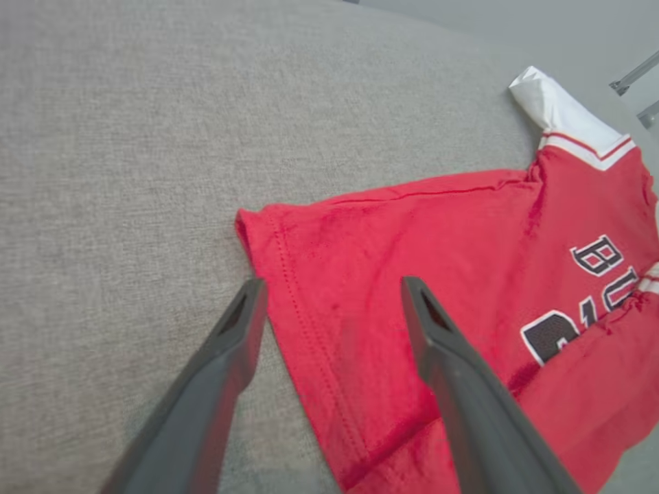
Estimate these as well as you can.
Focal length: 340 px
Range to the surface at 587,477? Maybe 0.16 metres.
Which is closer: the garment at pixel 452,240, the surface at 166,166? The surface at 166,166, I think.
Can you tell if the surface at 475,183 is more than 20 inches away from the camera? no
